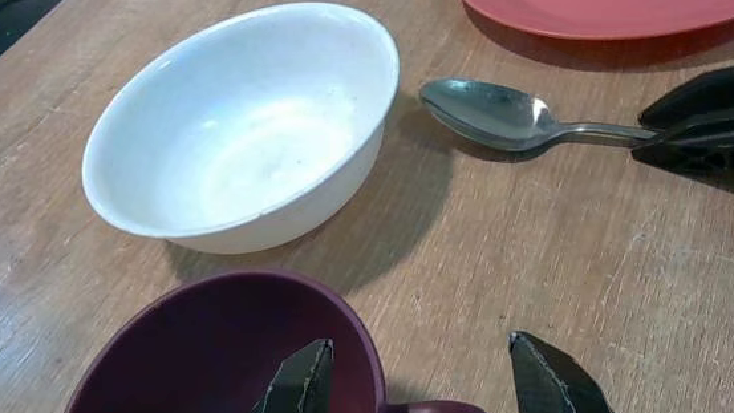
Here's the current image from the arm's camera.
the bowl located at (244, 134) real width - 0.14m
